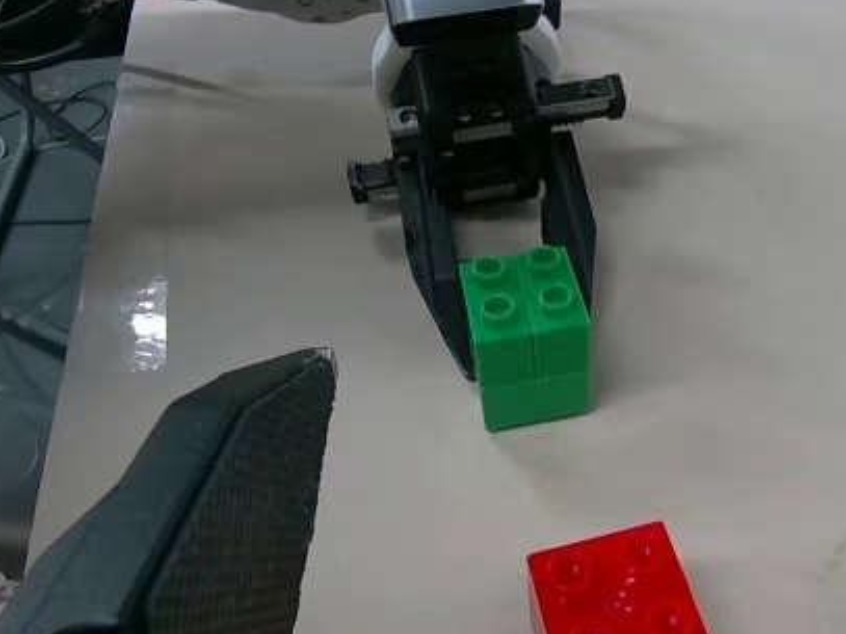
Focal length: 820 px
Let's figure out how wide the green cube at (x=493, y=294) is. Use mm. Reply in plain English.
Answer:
The span of the green cube at (x=493, y=294) from edge to edge is 15 millimetres.
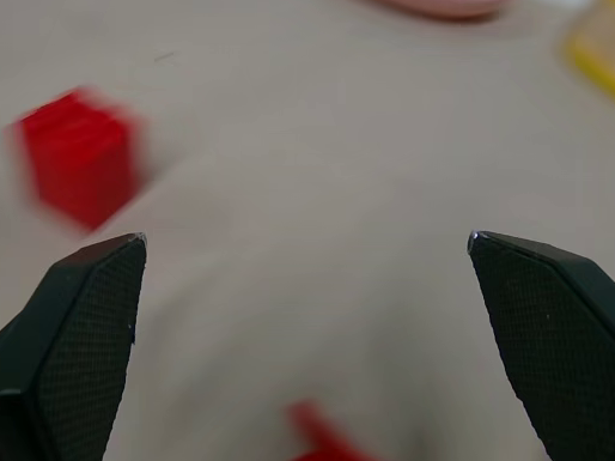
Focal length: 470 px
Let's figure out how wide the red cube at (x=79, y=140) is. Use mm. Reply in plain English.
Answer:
The span of the red cube at (x=79, y=140) from edge to edge is 44 millimetres.
